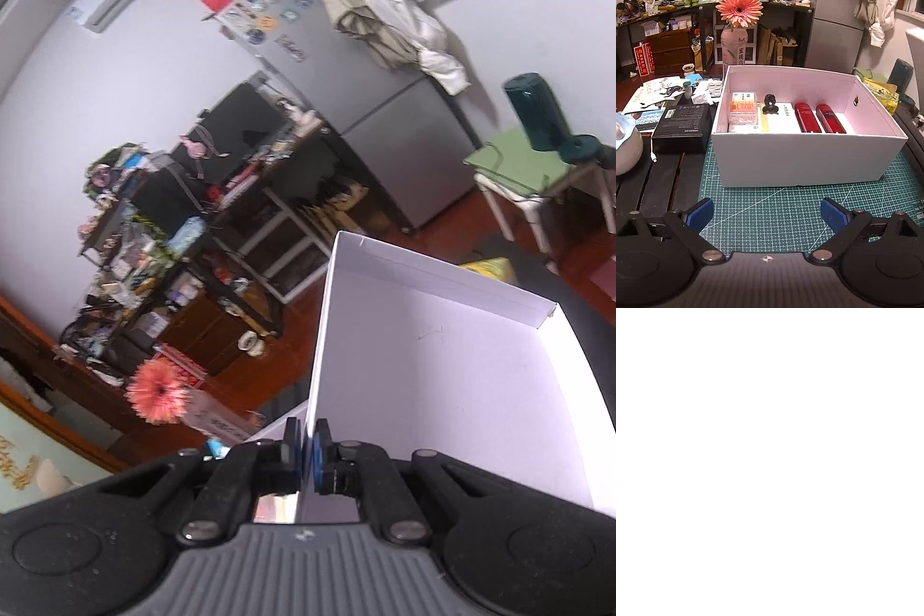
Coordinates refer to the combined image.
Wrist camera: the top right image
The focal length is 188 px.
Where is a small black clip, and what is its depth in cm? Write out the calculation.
Position in the image: (770, 104)
Edges: (770, 93), (770, 113)
Size in pixels = 113 - 93 = 20 px
Actual size: about 4.2 cm
Depth = focal length * actual size / size in pixels = 188 * 4.2 / 20 = 39.5 cm
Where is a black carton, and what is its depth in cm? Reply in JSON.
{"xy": [683, 127], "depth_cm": 31.1}
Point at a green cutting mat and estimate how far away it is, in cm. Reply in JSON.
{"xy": [781, 212], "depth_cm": 26.7}
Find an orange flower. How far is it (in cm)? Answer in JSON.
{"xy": [740, 9], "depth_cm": 30.8}
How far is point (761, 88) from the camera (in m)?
0.385
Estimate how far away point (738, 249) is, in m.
0.226
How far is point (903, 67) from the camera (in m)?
0.872
